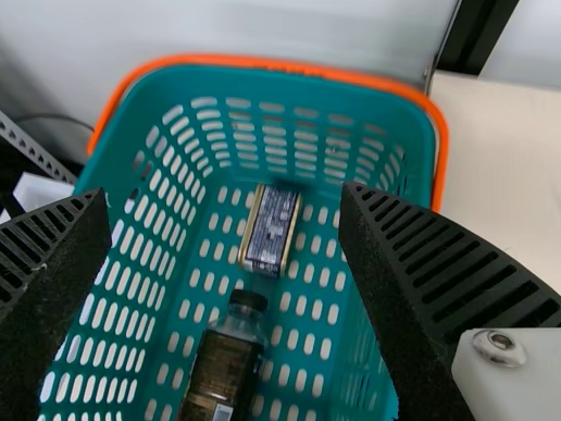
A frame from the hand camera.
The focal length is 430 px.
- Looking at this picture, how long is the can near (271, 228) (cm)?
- 9.8 cm
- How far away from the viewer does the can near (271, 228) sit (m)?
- 0.465 m
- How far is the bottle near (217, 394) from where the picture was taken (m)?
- 0.382 m
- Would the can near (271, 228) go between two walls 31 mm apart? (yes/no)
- no
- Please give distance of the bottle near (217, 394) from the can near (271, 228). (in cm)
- 17.4 cm
